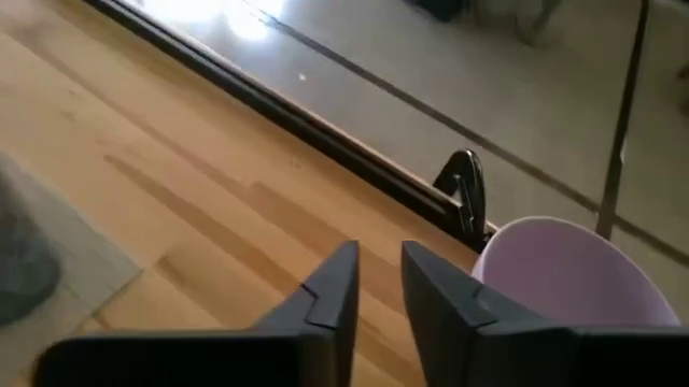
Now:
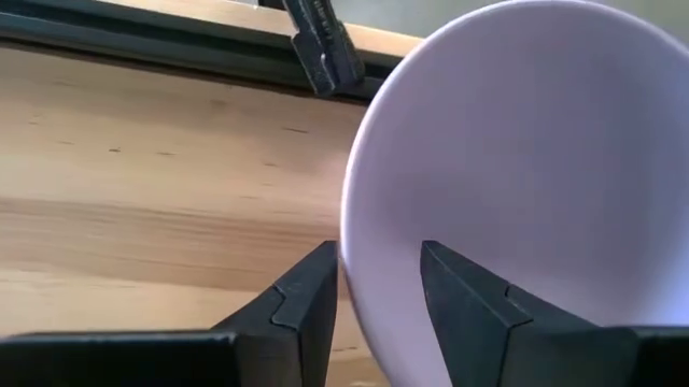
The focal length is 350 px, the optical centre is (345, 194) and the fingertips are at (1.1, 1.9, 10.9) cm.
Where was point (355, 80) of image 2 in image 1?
[483, 233]
